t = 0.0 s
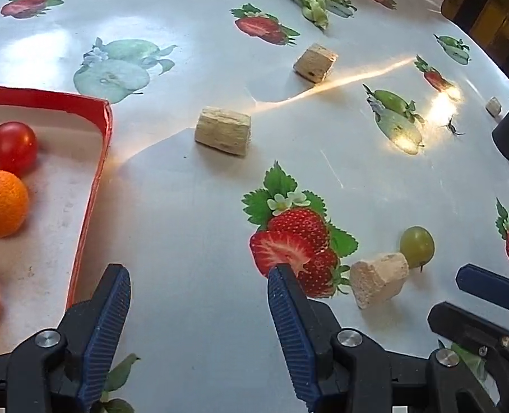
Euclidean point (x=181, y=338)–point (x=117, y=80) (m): 0.20
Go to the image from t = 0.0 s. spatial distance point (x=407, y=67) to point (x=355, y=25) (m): 0.10
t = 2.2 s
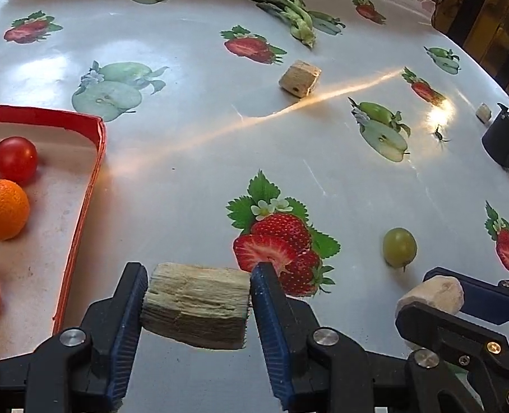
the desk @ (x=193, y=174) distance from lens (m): 0.24
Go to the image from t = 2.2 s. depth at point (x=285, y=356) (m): 0.08
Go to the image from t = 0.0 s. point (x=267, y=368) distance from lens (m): 0.17
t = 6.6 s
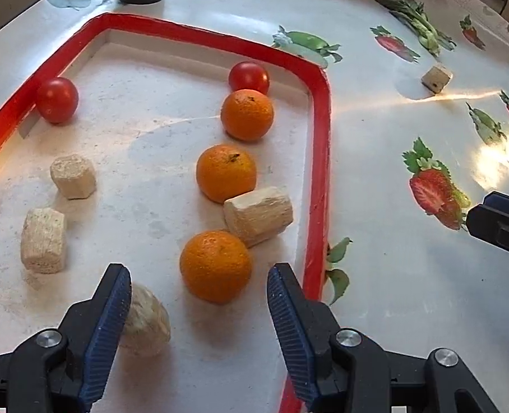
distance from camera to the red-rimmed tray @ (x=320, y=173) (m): 0.22
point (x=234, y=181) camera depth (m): 0.19
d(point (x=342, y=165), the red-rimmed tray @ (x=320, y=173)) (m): 0.05
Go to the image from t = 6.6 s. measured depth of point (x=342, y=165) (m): 0.26
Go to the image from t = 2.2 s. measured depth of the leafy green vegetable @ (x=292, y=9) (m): 0.44
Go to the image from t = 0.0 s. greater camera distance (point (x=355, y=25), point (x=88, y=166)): point (x=355, y=25)
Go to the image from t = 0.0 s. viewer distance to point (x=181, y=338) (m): 0.16
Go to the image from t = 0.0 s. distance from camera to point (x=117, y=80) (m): 0.24
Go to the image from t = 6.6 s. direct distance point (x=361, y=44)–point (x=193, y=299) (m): 0.37
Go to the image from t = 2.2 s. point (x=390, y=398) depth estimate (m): 0.07
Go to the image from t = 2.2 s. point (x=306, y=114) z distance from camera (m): 0.32
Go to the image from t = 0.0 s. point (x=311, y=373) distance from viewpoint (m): 0.08
